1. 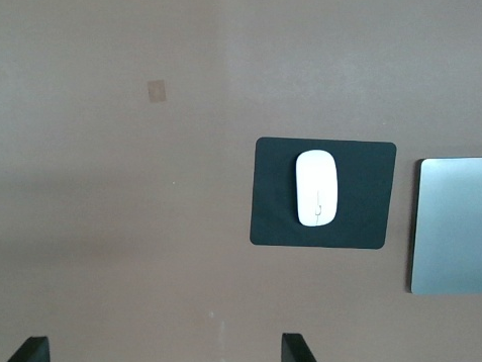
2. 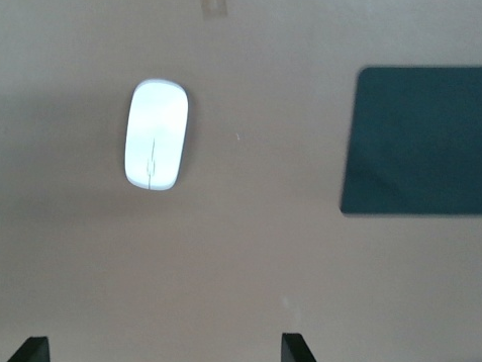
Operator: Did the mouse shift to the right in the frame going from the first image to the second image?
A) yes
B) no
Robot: B
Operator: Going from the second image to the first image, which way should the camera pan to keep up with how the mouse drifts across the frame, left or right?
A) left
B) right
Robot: B
